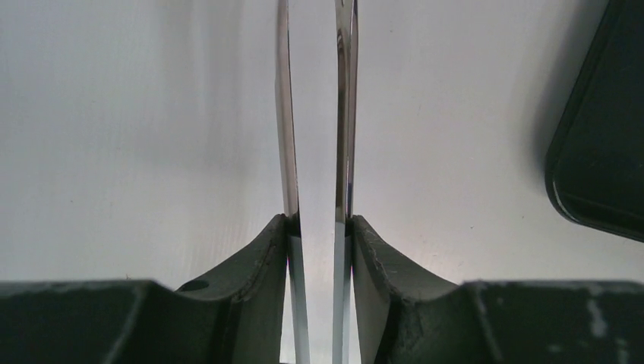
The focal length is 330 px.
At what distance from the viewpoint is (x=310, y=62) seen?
0.640 feet

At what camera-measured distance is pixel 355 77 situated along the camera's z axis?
7.83 inches

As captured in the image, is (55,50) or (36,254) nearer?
(55,50)

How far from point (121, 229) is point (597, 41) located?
1.051ft

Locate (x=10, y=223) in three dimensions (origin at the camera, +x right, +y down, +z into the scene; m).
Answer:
(-0.192, 0.025, 0.198)

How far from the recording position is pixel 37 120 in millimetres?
188

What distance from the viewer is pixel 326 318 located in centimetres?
22.4

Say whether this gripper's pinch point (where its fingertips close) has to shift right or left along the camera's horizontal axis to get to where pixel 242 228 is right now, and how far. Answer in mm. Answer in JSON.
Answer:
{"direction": "left", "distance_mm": 51}

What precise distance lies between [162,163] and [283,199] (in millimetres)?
77

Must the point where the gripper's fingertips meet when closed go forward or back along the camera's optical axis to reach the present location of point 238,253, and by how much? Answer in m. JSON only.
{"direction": "back", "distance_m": 0.050}

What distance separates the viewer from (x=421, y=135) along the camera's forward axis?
20.9cm

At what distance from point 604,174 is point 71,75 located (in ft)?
1.139

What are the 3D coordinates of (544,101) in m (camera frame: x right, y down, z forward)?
(0.145, -0.054, 0.212)

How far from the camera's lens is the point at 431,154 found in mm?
212

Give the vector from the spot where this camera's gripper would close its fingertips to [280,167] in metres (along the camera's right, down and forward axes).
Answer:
(-0.025, -0.028, 0.055)

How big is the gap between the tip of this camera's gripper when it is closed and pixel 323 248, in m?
0.070

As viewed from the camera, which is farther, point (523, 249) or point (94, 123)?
point (523, 249)

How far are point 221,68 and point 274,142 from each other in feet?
0.175

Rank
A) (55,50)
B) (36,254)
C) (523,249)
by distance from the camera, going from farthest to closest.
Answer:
(523,249), (36,254), (55,50)

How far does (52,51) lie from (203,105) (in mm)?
87

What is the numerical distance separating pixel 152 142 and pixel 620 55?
302 millimetres

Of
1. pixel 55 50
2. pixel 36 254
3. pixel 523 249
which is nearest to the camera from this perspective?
pixel 55 50

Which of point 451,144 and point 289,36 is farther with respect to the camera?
point 451,144

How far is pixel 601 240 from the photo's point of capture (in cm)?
23.5

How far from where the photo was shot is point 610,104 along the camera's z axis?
21.6 centimetres

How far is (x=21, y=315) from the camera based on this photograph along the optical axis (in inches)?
1.28

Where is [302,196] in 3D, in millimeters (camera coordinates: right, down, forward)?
(-13, 8, 208)
